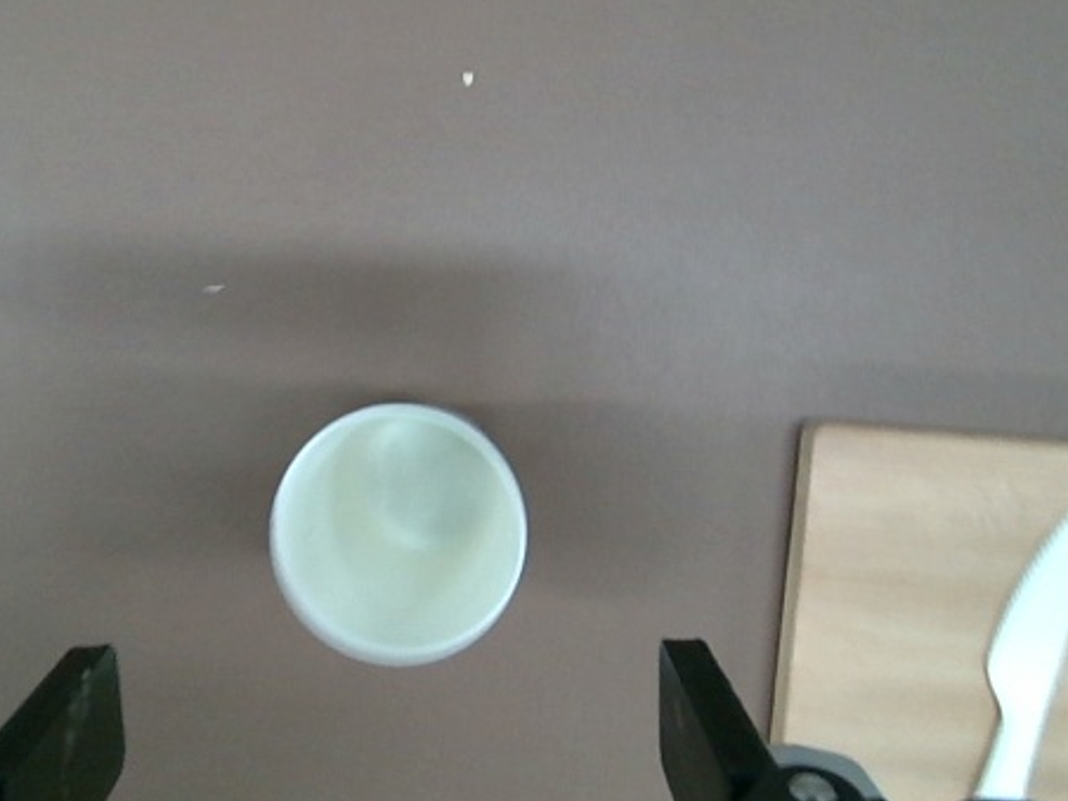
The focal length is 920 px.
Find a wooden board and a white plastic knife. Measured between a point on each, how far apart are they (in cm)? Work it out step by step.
Wooden board: pixel (977, 589), depth: about 32.3 cm
White plastic knife: pixel (1040, 639), depth: about 32.1 cm
Gap in the image plane: about 2.8 cm
Depth gap = 32.3 - 32.1 = 0.2 cm
Straight-line distance = sqrt(gap in the image plane^2 + depth gap^2) = sqrt(2.8^2 + 0.2^2) = 2.8 cm
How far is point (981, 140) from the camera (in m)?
0.332
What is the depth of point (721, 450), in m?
0.343
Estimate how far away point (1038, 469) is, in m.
0.320
